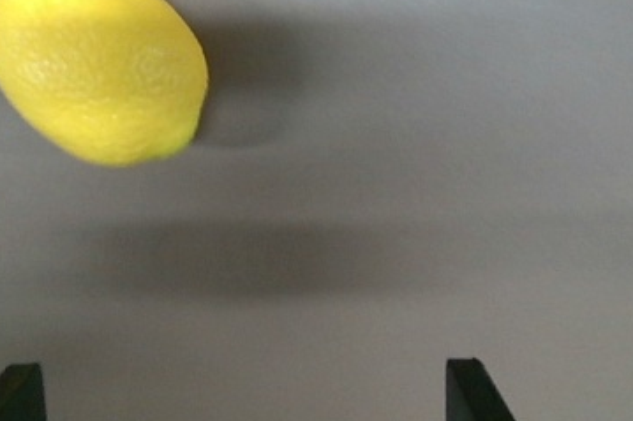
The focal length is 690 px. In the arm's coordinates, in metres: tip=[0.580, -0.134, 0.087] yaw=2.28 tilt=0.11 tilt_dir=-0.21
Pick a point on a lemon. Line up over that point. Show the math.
Lemon: pixel (89, 51)
Spot straight below the gripper: (280, 241)
Gap right in the picture ≈ -0.050 m
Gap up in the picture ≈ 0.073 m
Picture right, in the arm's axes = (cos(yaw), sin(yaw)) = (cos(2.28), sin(2.28)) = (-0.651, 0.759)
Picture up, in the arm's axes = (-sin(yaw), cos(yaw)) = (-0.759, -0.651)
Move = gap right · picture right + gap up · picture up = -0.050 · (-0.651, 0.759) + 0.073 · (-0.759, -0.651) = (-0.023, -0.085) m
Goal = tip + move = (0.580, -0.134) + (-0.023, -0.085) = (0.557, -0.219) m
Distance to move = √((-0.023)² + (-0.085)²) = 0.088 m
Already lined up (within 0.02 m)? 0.088 ≥ 0.02, so no
